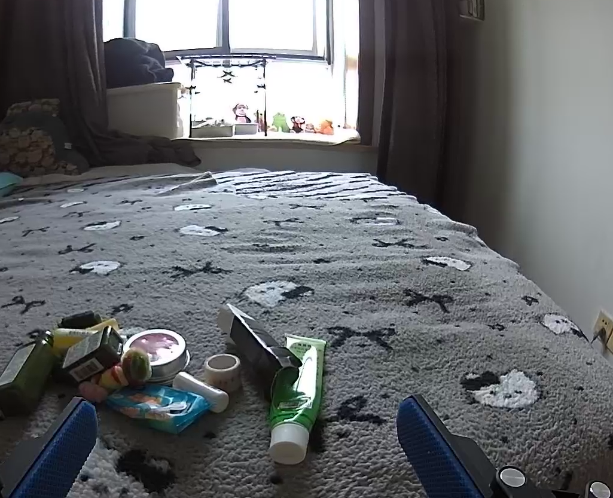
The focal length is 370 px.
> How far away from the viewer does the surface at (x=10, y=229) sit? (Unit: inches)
About 28.7 inches from the camera.
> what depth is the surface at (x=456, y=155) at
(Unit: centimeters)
It's about 182.1 centimeters away.
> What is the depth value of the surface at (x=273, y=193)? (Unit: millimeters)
The camera is 1110 millimeters from the surface at (x=273, y=193).
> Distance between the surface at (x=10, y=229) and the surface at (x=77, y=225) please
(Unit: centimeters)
Close to 21.0 centimeters.
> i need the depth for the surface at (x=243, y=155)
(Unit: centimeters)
Its depth is about 182.0 centimeters.
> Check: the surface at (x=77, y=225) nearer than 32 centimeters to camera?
No.
